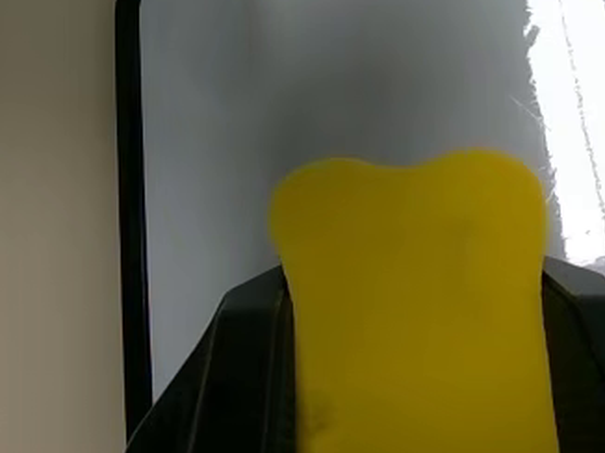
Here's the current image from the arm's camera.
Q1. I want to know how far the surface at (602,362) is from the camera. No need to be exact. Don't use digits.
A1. seven centimetres

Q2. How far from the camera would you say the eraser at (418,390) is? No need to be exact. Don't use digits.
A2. eight centimetres

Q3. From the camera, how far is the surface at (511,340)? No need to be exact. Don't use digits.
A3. eight centimetres

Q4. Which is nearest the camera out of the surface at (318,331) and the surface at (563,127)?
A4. the surface at (318,331)

